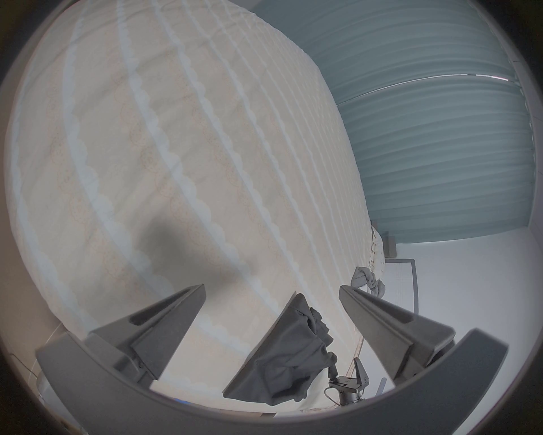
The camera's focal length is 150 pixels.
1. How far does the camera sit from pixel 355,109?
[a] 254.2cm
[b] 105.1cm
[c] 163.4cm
b
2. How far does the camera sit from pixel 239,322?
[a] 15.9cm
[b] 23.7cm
a
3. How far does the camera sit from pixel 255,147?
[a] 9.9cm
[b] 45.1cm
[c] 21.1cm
c
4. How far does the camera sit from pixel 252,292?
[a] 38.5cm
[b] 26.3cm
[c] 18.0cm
c
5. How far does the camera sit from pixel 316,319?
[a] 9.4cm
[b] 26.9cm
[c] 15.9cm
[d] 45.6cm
b
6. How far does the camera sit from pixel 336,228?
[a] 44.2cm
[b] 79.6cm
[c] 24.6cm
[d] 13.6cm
a
